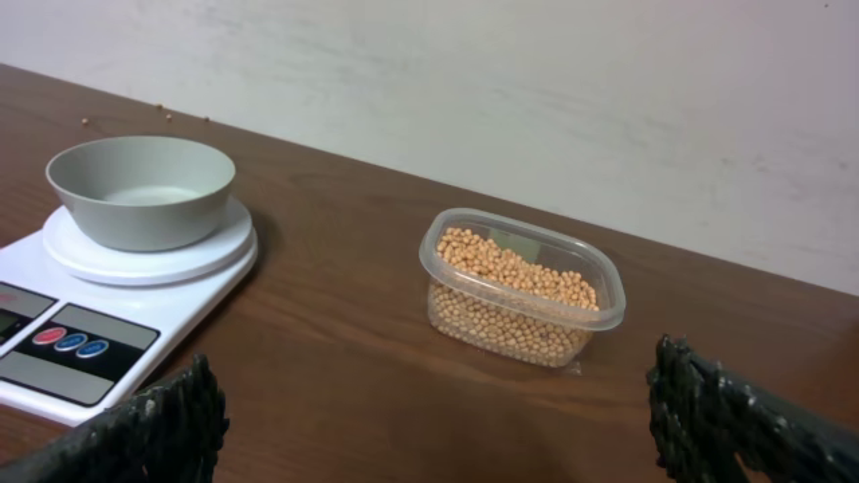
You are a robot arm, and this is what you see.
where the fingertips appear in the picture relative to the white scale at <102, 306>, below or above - below
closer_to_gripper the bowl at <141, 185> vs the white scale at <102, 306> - the white scale
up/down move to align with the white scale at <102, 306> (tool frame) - down by 3.3 inches
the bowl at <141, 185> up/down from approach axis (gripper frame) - down by 1.5 inches
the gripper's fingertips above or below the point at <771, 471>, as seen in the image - above
